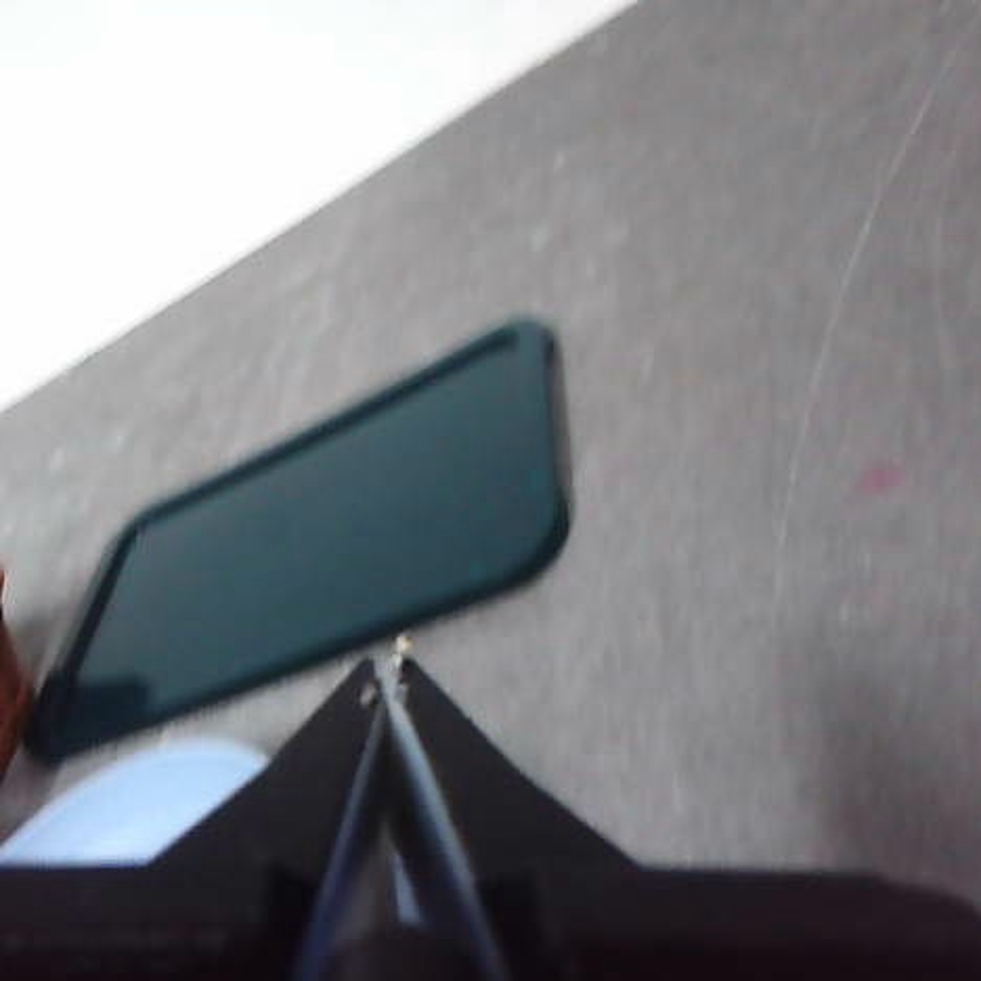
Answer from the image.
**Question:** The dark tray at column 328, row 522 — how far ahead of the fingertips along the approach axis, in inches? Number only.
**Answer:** 10.7

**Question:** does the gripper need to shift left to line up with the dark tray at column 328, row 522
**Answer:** Yes

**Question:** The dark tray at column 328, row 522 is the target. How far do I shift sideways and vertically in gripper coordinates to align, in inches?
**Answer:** left 1.0, then down 3.3

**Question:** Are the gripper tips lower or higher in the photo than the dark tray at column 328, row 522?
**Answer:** Lower

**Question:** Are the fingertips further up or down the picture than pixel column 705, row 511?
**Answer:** Down

